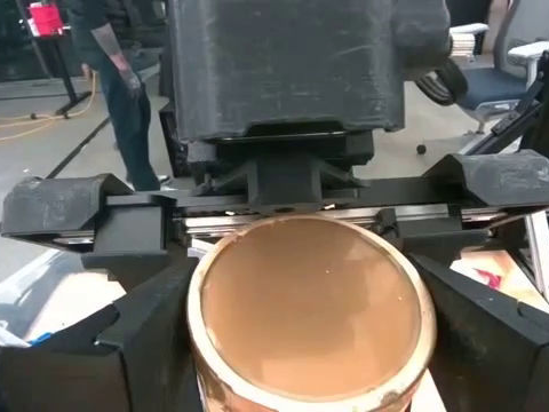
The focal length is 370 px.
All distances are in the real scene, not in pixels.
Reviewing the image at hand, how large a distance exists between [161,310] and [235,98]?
4.5cm

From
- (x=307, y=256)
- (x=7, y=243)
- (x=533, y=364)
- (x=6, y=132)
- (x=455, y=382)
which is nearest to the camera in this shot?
(x=533, y=364)

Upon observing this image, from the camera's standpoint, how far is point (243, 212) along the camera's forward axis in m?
0.132

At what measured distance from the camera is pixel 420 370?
0.075 meters

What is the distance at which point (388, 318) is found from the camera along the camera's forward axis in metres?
0.090

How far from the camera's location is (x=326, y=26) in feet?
0.247

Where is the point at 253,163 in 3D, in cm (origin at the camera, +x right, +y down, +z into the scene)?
(-0.7, -1.3, 11.5)

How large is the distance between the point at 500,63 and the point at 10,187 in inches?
137.46

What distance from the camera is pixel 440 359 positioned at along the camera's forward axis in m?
0.084

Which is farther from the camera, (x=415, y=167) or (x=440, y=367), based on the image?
(x=415, y=167)

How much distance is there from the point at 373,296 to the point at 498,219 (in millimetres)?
71

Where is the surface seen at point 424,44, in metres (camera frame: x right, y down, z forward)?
(0.032, -0.034, 0.078)

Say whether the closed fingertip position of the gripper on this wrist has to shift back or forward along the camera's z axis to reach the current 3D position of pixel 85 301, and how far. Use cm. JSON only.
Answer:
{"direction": "forward", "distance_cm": 44.8}

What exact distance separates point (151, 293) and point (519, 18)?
257.7 centimetres

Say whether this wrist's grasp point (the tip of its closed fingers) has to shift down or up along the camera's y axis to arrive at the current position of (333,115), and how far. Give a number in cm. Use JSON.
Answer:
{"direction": "up", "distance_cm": 3.9}

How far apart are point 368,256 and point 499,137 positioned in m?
0.489

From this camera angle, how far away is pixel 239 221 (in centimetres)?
13.5

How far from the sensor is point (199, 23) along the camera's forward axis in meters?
0.075

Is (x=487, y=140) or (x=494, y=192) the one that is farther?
(x=487, y=140)

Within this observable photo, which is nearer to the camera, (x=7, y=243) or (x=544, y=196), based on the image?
(x=544, y=196)

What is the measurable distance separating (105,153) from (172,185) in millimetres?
1025

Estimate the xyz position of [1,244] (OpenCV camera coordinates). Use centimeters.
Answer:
(-166.5, 23.4, 222.4)

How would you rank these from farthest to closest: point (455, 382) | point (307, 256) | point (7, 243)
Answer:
point (7, 243) → point (307, 256) → point (455, 382)

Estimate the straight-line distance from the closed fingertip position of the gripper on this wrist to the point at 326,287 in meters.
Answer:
0.011

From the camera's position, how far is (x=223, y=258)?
98mm

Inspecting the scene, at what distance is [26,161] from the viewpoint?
3.193 m

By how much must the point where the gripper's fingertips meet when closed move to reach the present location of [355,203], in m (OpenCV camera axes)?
(0.020, -0.021, 0.026)
